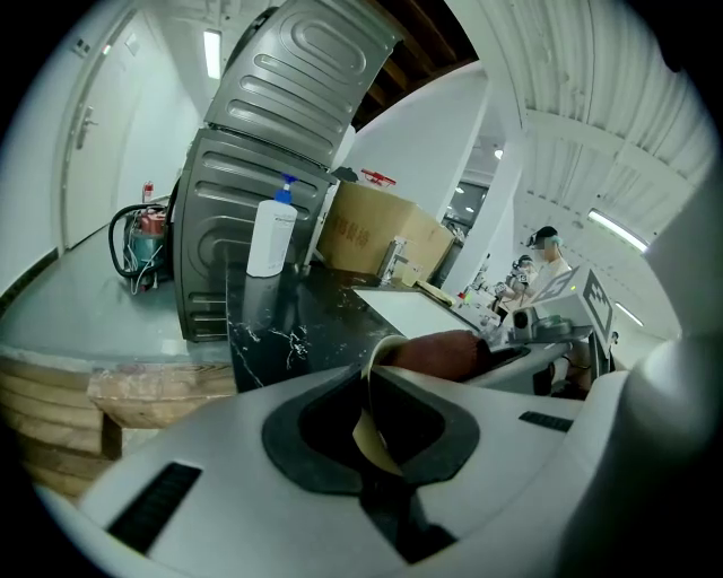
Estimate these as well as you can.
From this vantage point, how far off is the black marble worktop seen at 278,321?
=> 22.5 cm.
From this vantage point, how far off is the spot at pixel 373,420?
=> 9.5 cm.
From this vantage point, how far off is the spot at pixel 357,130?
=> 155.9 cm.
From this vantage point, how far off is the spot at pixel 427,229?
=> 74.9 cm.
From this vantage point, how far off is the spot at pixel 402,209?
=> 63.3 cm.
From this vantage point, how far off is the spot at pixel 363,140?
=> 165.6 cm.
